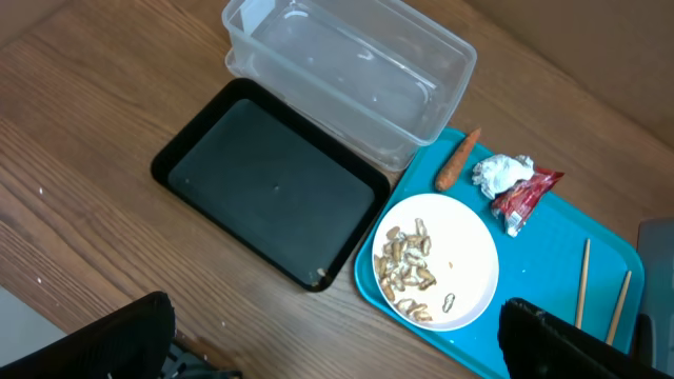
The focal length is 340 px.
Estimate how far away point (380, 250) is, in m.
0.471
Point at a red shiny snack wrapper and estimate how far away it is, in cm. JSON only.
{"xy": [516, 203], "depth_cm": 51.4}
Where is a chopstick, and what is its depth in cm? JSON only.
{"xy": [628, 277], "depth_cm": 54.3}
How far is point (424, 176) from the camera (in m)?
0.523
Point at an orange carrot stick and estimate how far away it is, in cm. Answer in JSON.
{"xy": [448, 177], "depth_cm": 50.5}
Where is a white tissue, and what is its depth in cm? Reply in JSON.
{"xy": [499, 172], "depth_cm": 51.1}
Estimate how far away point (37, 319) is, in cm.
38.0
